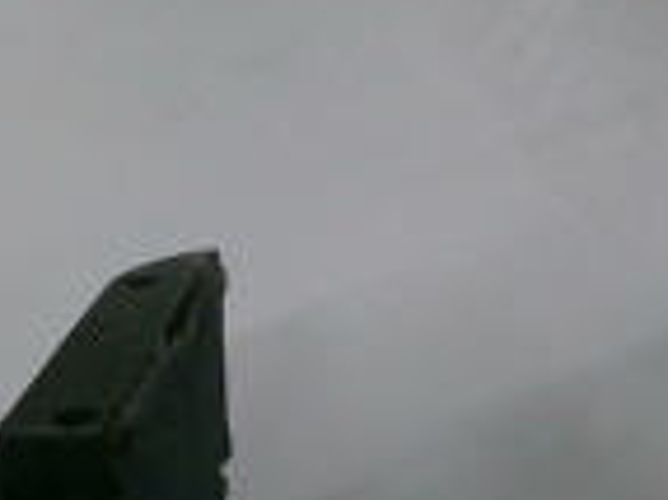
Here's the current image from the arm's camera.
Please tell me the depth of point (105, 11) as seen from the camera.
Answer: 17.7 cm.
How far does point (595, 371) lie from the point of view of this shot?
Answer: 12.8 cm.
what is distance of point (263, 7) to the camera
Answer: 17.5 cm.
Given point (534, 81) and point (576, 376), return the one closer to the camera.
Answer: Point (576, 376).
Range to point (642, 63)?
Answer: 16.0 cm.
Along the viewing direction, how far away is point (249, 203)?
Answer: 14.9 cm.
